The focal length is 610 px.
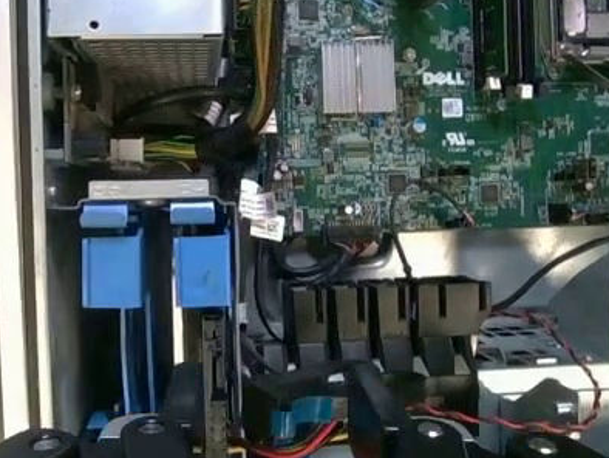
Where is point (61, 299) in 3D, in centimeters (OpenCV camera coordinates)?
(-9.1, 2.6, 22.0)

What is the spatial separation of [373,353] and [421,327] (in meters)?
0.027

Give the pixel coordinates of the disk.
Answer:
[214, 393]

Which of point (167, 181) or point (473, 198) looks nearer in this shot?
point (167, 181)

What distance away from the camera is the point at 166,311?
27.3 cm

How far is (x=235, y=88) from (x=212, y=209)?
0.095 m

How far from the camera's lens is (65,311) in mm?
228

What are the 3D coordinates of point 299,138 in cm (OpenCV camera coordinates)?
(-0.4, -5.5, 36.9)

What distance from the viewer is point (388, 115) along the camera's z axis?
1.240 feet

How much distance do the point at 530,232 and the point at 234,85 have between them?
22.1 centimetres

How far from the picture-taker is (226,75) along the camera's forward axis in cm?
34.5

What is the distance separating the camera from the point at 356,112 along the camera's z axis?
36.7cm

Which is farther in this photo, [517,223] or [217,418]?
[517,223]

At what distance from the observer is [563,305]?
35.9 cm

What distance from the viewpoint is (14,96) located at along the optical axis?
361 mm

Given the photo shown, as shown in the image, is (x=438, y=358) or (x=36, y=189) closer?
(x=36, y=189)

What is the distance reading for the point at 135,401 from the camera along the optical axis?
253 mm

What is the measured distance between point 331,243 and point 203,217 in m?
0.162
